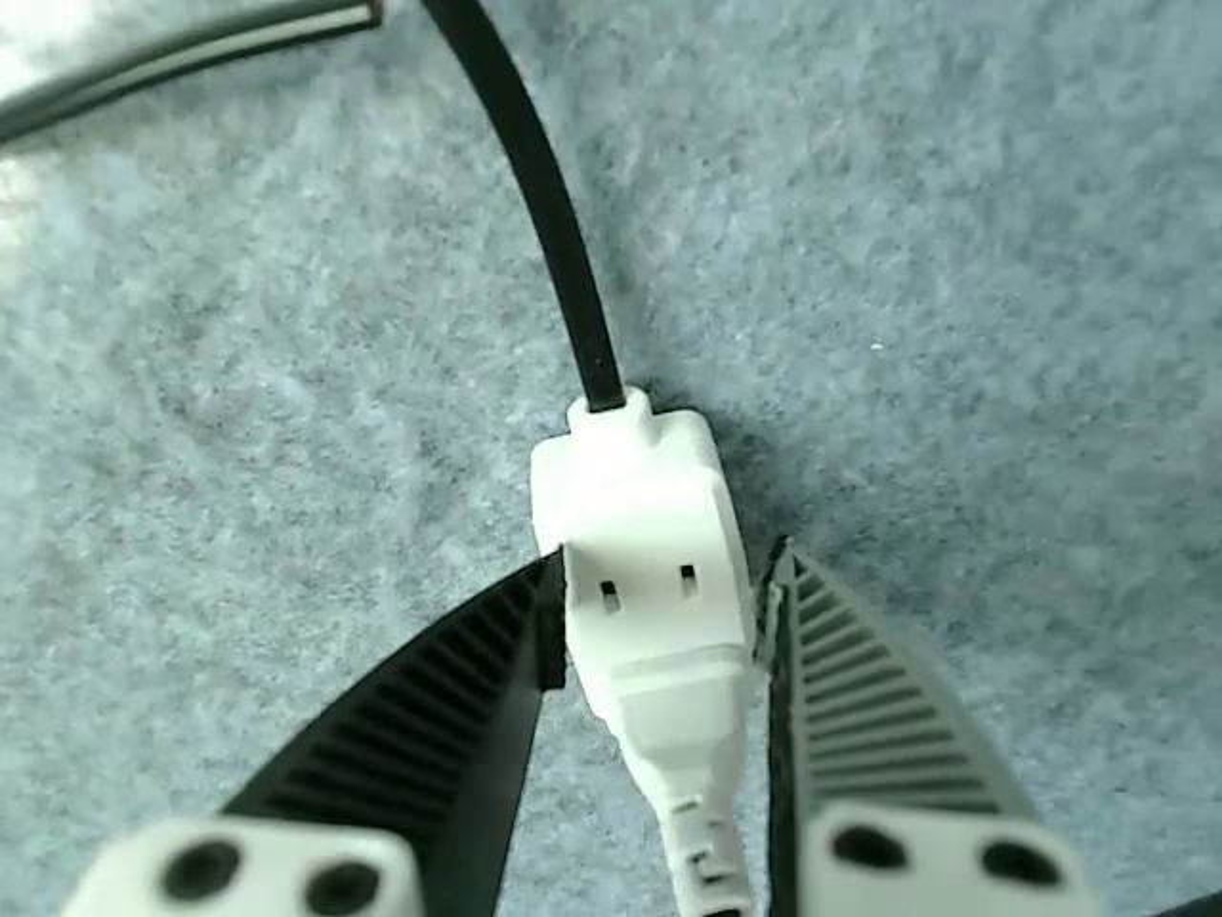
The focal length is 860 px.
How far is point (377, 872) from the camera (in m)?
0.073
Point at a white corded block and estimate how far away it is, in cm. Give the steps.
Position in the image: (631, 495)
Endpoints: (580, 677), (752, 634)
Size in pixels = √((752 − 580)² + (677 − 634)²) = 177 px
True size ≈ 2.6 cm
Distance from the camera = focal length × true size / size in pixels = 860 × 2.6 / 177 = 12.6 cm
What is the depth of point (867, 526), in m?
0.146
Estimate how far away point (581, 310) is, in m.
0.110
